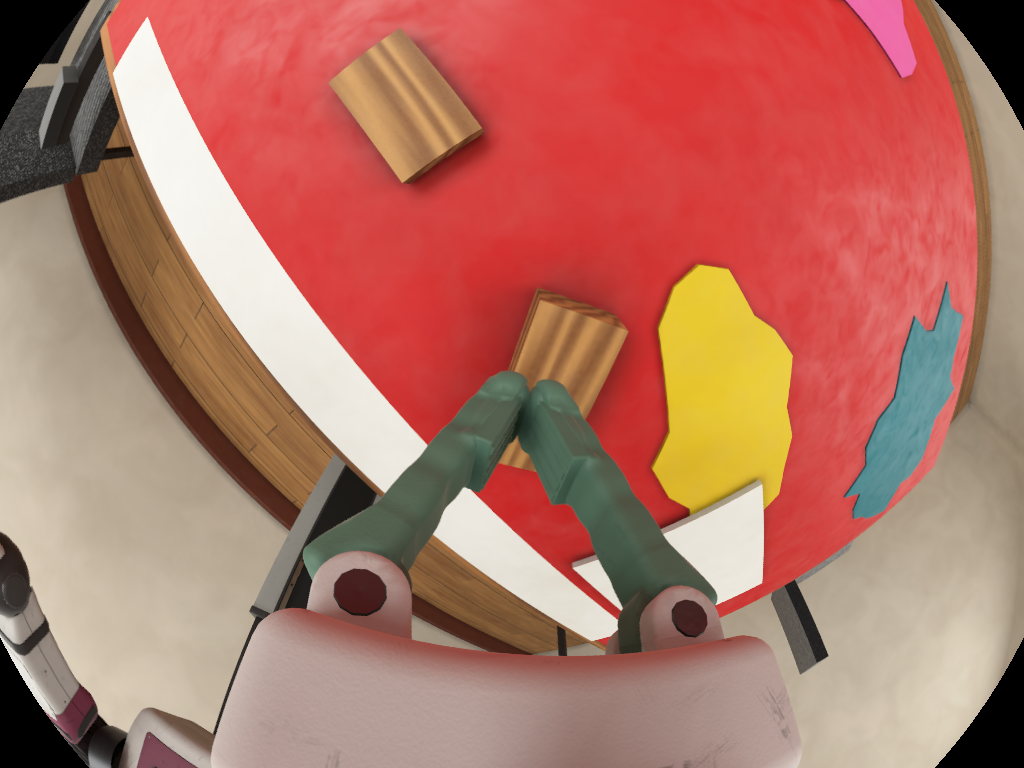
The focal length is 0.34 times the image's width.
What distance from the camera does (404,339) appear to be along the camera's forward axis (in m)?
0.252

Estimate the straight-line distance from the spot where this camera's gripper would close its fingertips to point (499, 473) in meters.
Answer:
0.196

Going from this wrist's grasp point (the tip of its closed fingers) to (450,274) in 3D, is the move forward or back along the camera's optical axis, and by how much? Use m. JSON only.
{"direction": "forward", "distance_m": 0.092}

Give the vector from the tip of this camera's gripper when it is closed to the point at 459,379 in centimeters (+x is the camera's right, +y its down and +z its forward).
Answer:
(-4.6, -1.2, 13.2)

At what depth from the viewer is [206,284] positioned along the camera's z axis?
240mm

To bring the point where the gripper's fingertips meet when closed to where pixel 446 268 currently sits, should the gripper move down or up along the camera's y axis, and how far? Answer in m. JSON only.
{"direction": "up", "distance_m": 0.088}

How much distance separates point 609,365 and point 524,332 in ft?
0.200

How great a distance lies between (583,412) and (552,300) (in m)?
0.082

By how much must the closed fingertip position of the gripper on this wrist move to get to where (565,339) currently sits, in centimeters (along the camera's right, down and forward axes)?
(2.9, -3.6, 7.7)

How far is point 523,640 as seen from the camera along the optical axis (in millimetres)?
2378

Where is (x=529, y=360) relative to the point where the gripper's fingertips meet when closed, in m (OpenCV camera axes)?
(0.007, -0.024, 0.085)

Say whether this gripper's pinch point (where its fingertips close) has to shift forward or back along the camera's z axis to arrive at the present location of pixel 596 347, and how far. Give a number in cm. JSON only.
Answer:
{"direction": "forward", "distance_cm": 7.9}

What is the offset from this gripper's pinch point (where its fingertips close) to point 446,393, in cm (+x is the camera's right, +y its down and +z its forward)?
(-5.7, -0.1, 13.9)

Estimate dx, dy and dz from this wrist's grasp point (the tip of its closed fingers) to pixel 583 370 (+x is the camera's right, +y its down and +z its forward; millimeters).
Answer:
(43, -17, 88)

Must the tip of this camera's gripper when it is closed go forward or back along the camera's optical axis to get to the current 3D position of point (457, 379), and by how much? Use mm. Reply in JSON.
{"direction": "forward", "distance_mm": 132}

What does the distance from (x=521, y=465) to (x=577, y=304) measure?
129mm

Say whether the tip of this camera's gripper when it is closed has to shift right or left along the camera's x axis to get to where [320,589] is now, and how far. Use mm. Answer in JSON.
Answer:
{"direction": "left", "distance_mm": 37}

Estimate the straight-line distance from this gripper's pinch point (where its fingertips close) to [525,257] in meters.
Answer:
0.127

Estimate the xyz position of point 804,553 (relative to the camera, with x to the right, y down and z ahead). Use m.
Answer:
(0.572, 0.331, 0.442)

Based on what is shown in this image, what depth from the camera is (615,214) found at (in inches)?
8.04
